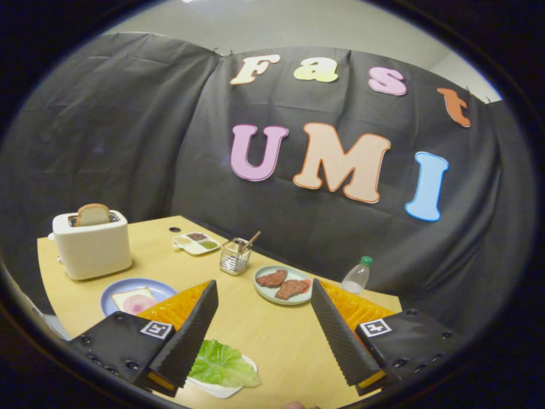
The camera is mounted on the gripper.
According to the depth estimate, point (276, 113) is 73.2 centimetres from the camera.
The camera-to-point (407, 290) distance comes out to 54.7 centimetres.
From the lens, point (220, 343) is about 27.7 centimetres away.
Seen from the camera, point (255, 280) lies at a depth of 52.4 centimetres.
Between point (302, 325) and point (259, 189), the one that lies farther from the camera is point (259, 189).
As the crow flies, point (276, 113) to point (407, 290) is 104.7 centimetres.
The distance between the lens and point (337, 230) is 68.2 centimetres.
